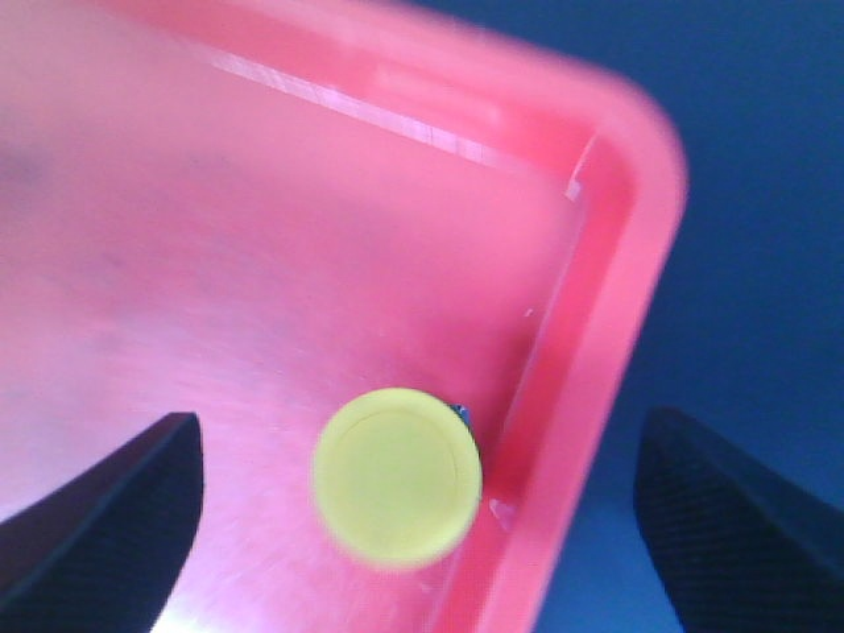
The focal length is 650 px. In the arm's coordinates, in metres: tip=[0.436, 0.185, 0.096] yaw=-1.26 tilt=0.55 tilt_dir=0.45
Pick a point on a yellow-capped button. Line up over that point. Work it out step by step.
Yellow-capped button: at (397, 462)
Going straight down, the gripper lands at: (427, 449)
Error right in the image ≈ -0.007 m
Error up in the image ≈ -0.002 m
Image right, in the arm's axes = (cos(yaw), sin(yaw)) = (cos(-1.26), sin(-1.26)) = (0.306, -0.952)
Image up, in the arm's axes = (-sin(yaw), cos(yaw)) = (0.952, 0.306)
Move = error right × image right + error up × image up = -0.007 × (0.306, -0.952) + (-0.002) × (0.952, 0.306) = (-0.004, 0.006) m
Goal = tip + move = (0.436, 0.185) + (-0.004, 0.006) = (0.432, 0.191) m
Distance to move = √((-0.004)² + 0.006²) = 0.007 m
Already lined up (within 0.02 m)? 0.007 < 0.02, so yes
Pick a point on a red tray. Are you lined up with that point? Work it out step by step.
Red tray: at (280, 210)
Going straight down, the gripper lands at: (427, 449)
Error right in the image ≈ -0.060 m
Error up in the image ≈ 0.081 m
Image right, in the arm's axes = (cos(yaw), sin(yaw)) = (cos(-1.26), sin(-1.26)) = (0.306, -0.952)
Image up, in the arm's axes = (-sin(yaw), cos(yaw)) = (0.952, 0.306)
Move = error right × image right + error up × image up = -0.060 × (0.306, -0.952) + 0.081 × (0.952, 0.306) = (0.059, 0.082) m
Goal = tip + move = (0.436, 0.185) + (0.059, 0.082) = (0.495, 0.267) m
Distance to move = √(0.059² + 0.082²) = 0.101 m
Lined up (within 0.02 m)? 0.101 ≥ 0.02, so no
